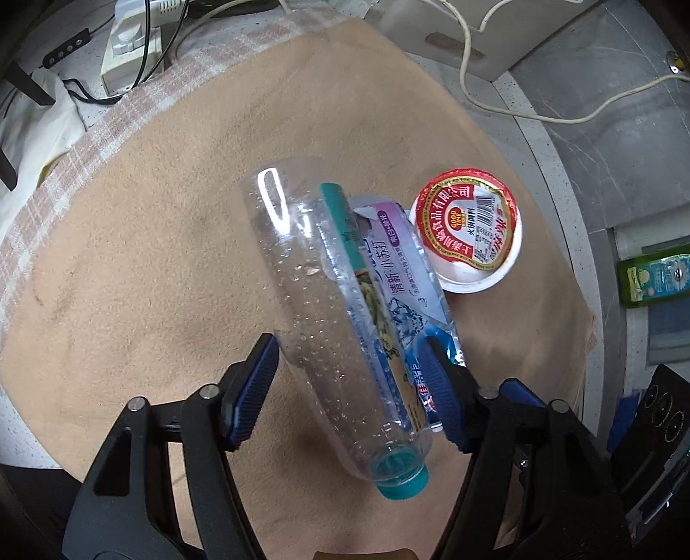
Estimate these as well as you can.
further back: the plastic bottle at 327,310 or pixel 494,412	the plastic bottle at 327,310
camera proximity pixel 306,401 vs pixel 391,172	pixel 306,401
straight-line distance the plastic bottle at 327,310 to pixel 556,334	12.8 inches
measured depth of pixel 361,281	4.1 inches
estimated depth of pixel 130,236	4.3 inches
